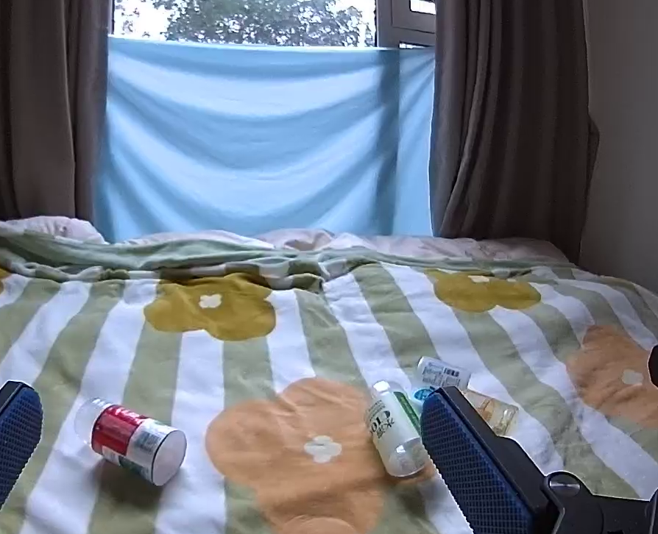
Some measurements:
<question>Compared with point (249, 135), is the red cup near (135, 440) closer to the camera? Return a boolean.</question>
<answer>True</answer>
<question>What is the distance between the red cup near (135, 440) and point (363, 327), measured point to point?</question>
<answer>0.5 m</answer>
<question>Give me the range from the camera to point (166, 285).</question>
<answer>0.9 m</answer>
